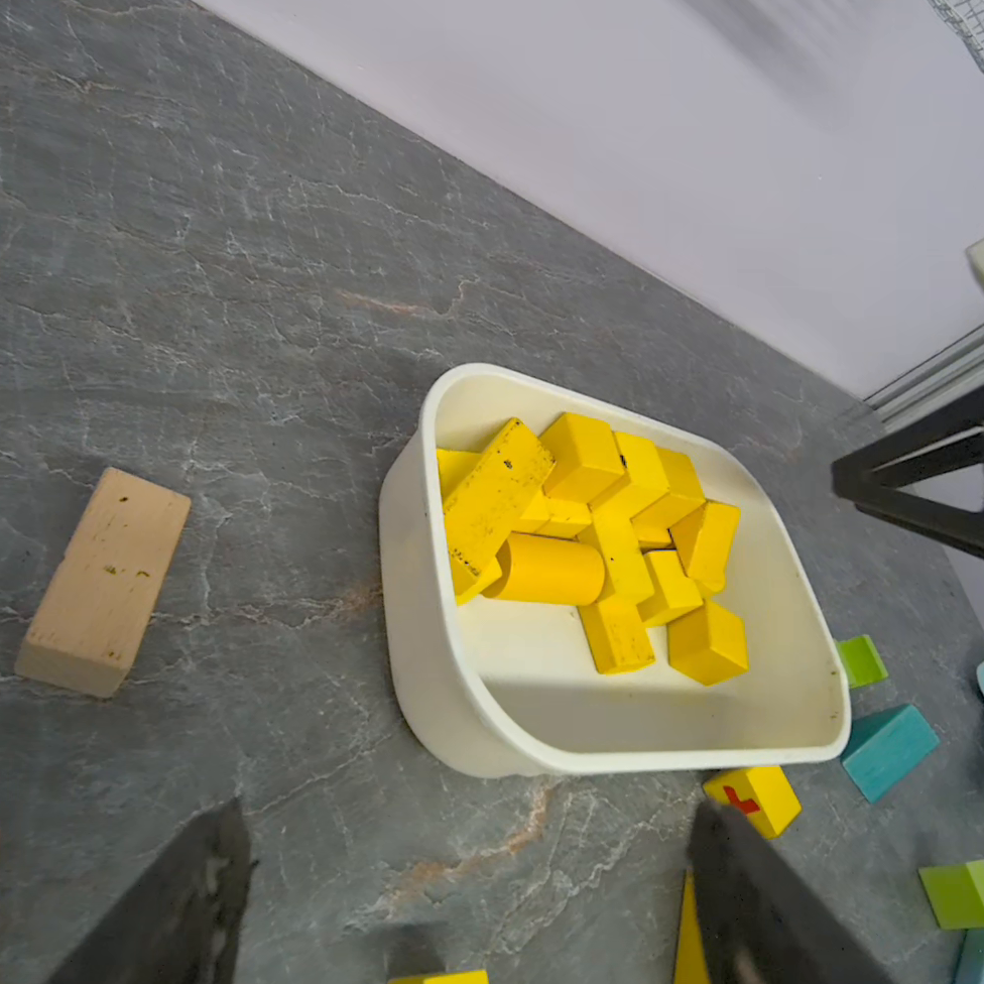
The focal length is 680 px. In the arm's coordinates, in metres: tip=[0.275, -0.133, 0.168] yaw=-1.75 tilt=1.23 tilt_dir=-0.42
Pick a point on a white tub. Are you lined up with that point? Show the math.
White tub: at (649, 714)
Spot straight below the gripper: (149, 957)
Offset right in the picture ≈ 0.217 m
Offset up in the picture ≈ 0.106 m
Picture right, in the arm's axes = (cos(yaw), sin(yaw)) = (cos(-1.75), sin(-1.75)) = (-0.178, -0.984)
Picture up, in the arm's axes = (-sin(yaw), cos(yaw)) = (0.984, -0.178)
Move = offset right × picture right + offset up × picture up = 0.217 × (-0.178, -0.984) + 0.106 × (0.984, -0.178) = (0.066, -0.232) m
New position = tip + move = (0.275, -0.133) + (0.066, -0.232) = (0.341, -0.365) m
Distance to move = √(0.066² + (-0.232)²) = 0.241 m
Lined up (within 0.02 m)? 0.241 ≥ 0.02, so no
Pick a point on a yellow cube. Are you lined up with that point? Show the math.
Yellow cube: at (757, 789)
Spot straight below the gripper: (149, 957)
Offset right in the picture ≈ 0.256 m
Offset up in the picture ≈ 0.073 m
Picture right, in the arm's axes = (cos(yaw), sin(yaw)) = (cos(-1.75), sin(-1.75)) = (-0.178, -0.984)
Picture up, in the arm's axes = (-sin(yaw), cos(yaw)) = (0.984, -0.178)
Move = offset right × picture right + offset up × picture up = 0.256 × (-0.178, -0.984) + 0.073 × (0.984, -0.178) = (0.026, -0.265) m
New position = tip + move = (0.275, -0.133) + (0.026, -0.265) = (0.301, -0.398) m
Distance to move = √(0.026² + (-0.265)²) = 0.266 m
Lined up (within 0.02 m)? 0.266 ≥ 0.02, so no
